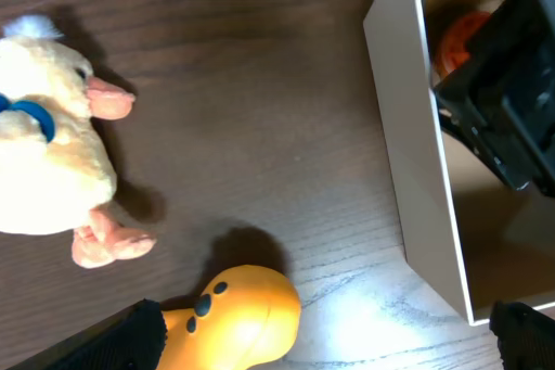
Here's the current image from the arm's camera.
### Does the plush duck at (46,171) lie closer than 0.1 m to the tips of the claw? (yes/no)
no

